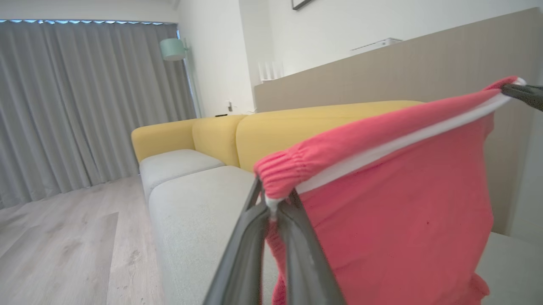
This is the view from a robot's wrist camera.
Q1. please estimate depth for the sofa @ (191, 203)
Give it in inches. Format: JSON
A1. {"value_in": 33.8}

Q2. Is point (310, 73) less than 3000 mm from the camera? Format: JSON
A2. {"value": true}

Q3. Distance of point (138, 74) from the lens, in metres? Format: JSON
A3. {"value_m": 2.806}

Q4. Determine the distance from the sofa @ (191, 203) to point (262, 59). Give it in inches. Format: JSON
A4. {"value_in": 53.1}

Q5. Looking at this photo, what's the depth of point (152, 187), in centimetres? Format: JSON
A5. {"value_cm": 127.7}

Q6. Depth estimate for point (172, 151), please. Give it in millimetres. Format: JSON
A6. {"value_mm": 2227}

